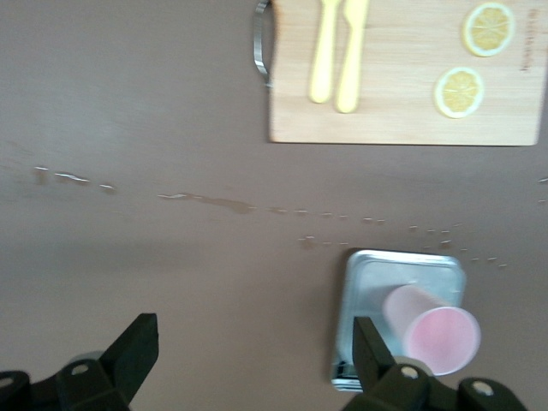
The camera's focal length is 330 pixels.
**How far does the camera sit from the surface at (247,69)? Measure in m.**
0.393 m

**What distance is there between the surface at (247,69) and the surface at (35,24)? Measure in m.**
0.243 m

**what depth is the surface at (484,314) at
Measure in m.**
0.470 m

